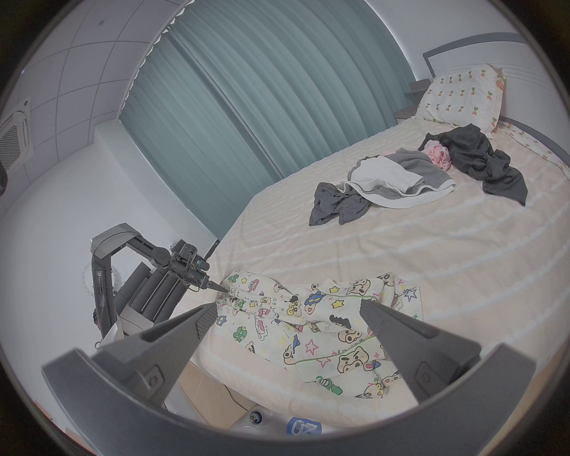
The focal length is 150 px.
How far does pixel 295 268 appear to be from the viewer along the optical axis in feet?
1.50

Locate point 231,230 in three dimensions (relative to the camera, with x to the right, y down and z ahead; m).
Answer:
(-0.415, 0.017, 1.166)

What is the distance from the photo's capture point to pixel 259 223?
91.8 cm

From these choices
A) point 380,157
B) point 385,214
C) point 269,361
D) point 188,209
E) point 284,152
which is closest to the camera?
point 269,361

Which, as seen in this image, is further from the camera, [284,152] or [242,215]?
[284,152]

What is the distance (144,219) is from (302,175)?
2.17 m

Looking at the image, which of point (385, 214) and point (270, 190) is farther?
point (270, 190)

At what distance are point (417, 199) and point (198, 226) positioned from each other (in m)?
2.68

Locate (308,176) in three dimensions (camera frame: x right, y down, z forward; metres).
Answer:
(0.174, -0.376, 1.070)

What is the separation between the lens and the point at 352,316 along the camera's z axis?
8.33 inches

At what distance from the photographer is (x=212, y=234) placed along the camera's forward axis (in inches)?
98.61

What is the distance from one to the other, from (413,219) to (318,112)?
1366mm

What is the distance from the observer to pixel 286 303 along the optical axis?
1.149ft

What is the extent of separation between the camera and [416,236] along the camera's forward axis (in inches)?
11.19

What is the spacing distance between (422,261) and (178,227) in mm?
2630

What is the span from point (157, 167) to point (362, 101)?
2764 millimetres

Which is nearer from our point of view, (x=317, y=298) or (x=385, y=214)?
(x=317, y=298)

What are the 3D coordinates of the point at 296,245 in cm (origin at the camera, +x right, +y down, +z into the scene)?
(4.1, 6.1, 54.2)

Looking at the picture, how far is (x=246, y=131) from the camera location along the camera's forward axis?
1.42 meters

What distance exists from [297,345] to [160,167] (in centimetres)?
270.8

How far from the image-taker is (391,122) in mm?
1121

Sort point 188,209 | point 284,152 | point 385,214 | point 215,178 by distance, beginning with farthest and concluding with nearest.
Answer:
1. point 188,209
2. point 215,178
3. point 284,152
4. point 385,214

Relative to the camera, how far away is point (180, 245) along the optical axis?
201.0 cm
